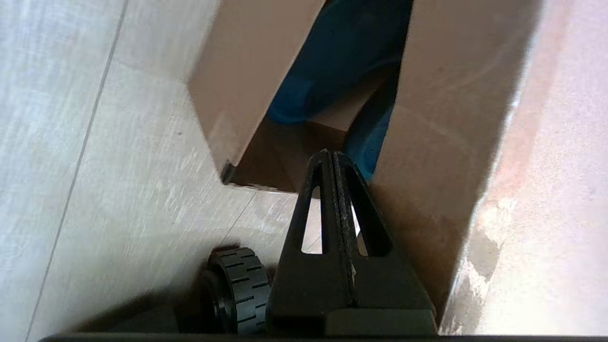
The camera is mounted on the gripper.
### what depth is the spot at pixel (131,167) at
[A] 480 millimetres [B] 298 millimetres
B

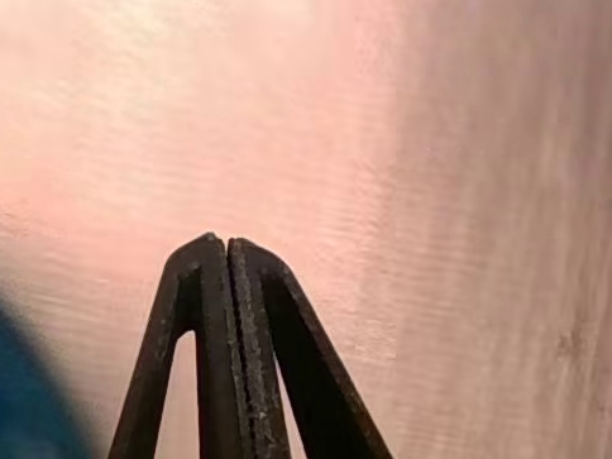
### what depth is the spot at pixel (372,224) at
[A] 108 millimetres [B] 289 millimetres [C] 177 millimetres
C

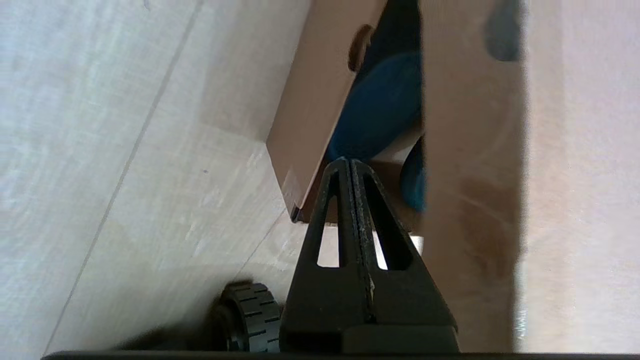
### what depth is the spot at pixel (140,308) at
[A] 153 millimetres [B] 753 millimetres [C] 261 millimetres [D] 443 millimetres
D

